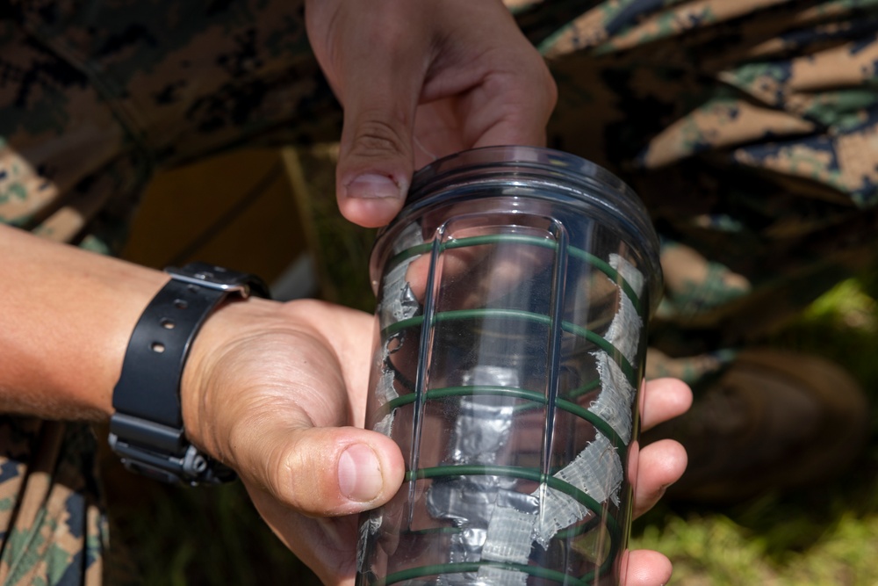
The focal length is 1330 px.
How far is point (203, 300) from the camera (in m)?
0.43
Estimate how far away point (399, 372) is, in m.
0.36
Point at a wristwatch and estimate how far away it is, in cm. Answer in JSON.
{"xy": [163, 375], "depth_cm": 40.9}
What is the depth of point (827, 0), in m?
0.50
